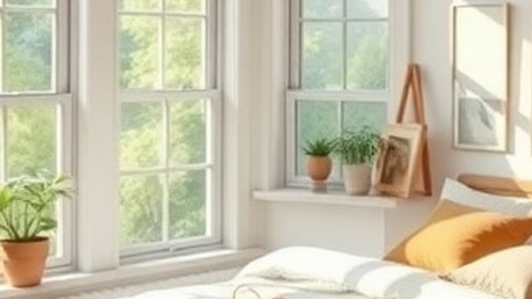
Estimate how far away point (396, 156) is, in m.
6.09
